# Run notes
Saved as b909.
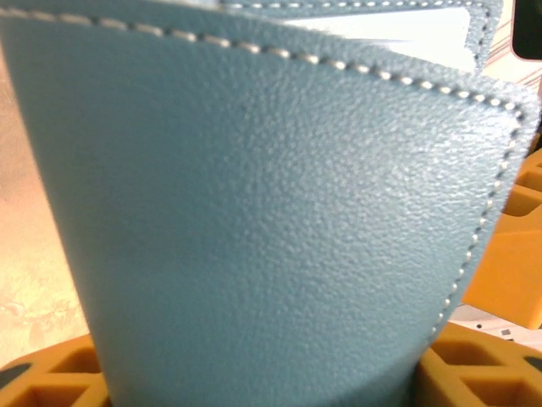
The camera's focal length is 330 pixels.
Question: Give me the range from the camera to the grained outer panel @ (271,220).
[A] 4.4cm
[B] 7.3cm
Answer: [A] 4.4cm

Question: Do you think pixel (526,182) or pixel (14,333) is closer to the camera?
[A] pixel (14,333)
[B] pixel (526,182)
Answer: [B] pixel (526,182)

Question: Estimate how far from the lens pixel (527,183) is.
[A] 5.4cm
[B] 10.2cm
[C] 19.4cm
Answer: [B] 10.2cm

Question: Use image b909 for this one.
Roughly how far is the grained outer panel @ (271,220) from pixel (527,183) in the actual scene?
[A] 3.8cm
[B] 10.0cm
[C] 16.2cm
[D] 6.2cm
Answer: [B] 10.0cm

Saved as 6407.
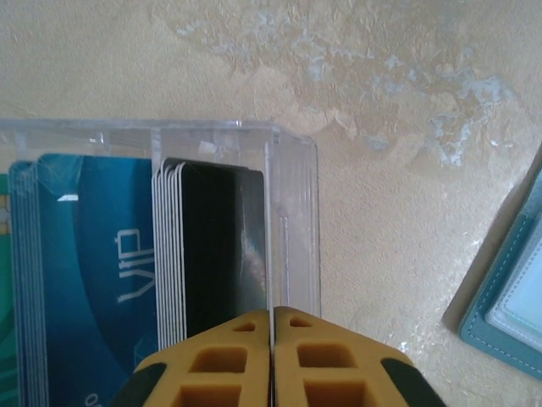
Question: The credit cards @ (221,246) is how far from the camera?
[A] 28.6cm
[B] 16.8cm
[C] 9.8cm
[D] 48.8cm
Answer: [C] 9.8cm

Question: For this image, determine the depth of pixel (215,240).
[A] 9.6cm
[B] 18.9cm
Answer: [A] 9.6cm

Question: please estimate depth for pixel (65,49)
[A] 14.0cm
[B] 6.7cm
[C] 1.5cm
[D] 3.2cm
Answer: [A] 14.0cm

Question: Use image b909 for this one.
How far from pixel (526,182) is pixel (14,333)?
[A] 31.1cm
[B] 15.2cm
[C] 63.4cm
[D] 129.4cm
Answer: [A] 31.1cm

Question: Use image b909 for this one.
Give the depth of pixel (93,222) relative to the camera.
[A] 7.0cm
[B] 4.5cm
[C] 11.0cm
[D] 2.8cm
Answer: [B] 4.5cm

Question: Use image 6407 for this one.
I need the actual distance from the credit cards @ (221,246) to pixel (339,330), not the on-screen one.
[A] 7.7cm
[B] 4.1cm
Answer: [B] 4.1cm

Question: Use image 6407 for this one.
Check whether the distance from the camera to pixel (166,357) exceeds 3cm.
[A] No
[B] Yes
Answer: [B] Yes

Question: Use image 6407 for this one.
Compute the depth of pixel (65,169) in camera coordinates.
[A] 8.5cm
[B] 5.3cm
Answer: [A] 8.5cm

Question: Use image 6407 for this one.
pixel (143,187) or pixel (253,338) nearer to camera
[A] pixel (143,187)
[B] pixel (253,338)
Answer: [B] pixel (253,338)

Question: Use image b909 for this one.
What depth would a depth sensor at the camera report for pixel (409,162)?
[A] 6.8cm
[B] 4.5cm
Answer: [B] 4.5cm

